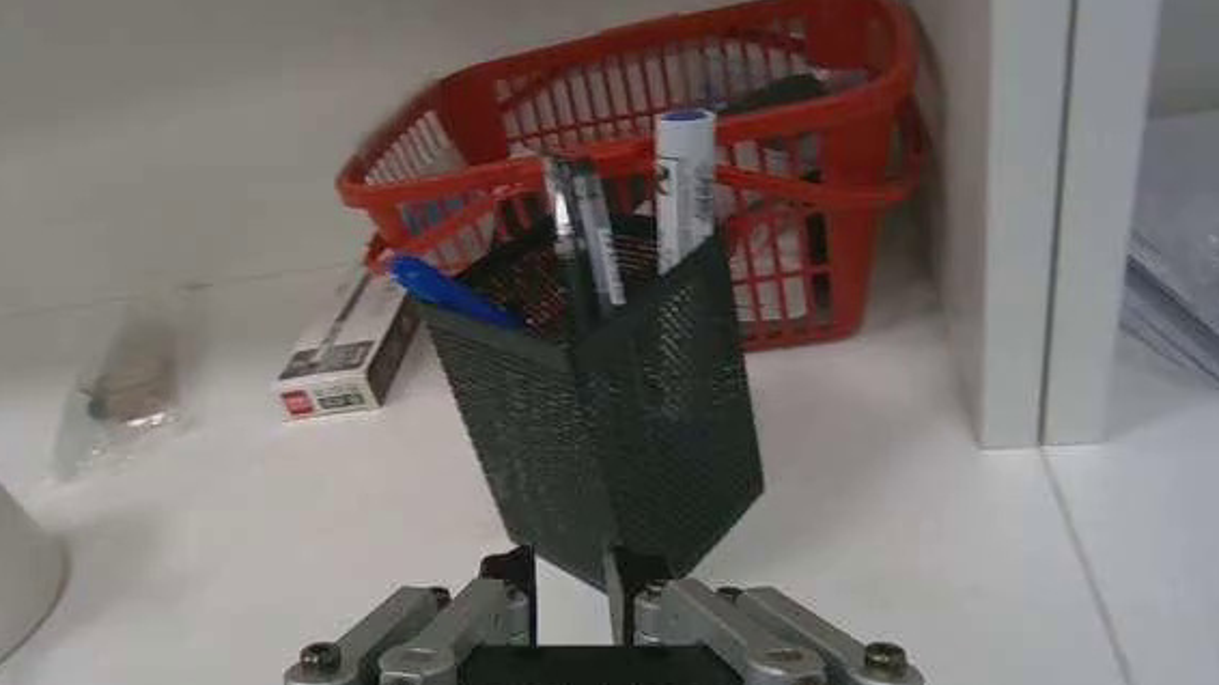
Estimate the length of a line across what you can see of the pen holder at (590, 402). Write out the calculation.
Real span ≈ 9.5 cm
Opposite edges: (466, 423), (744, 377)
Apparent span = sqrt((744 - 466)^2 + (423 - 377)^2) = 282 px
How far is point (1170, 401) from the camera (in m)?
0.293
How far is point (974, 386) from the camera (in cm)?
30.2
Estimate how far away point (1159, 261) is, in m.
0.319
